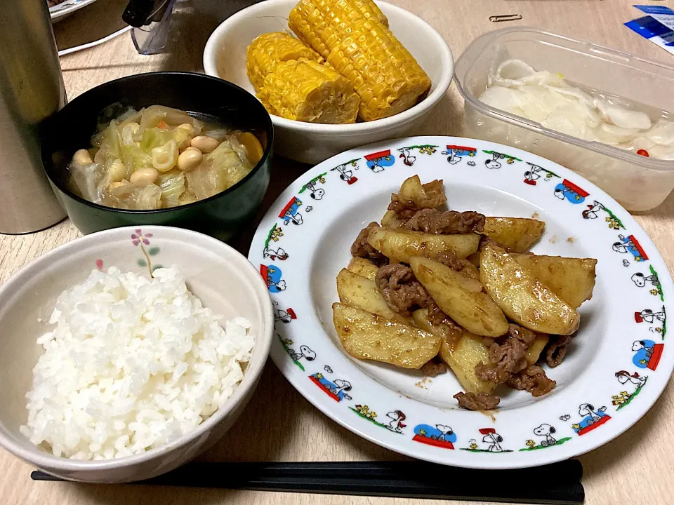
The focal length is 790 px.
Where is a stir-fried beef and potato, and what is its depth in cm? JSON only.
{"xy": [459, 295], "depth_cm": 37.6}
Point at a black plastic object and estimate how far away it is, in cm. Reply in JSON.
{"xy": [171, 95], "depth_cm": 45.1}
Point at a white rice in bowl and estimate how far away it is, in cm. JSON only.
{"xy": [130, 365], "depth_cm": 33.9}
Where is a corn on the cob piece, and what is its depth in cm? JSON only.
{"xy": [309, 93], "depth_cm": 44.5}
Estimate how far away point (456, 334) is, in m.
0.384
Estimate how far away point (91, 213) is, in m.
0.383
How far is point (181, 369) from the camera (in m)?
0.341
